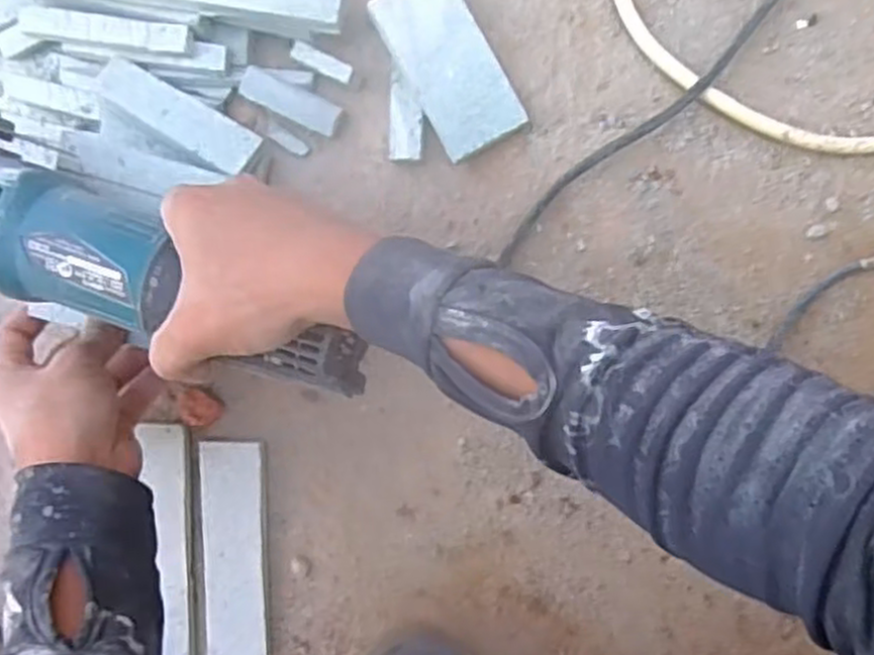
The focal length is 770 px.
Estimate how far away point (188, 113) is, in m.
0.44
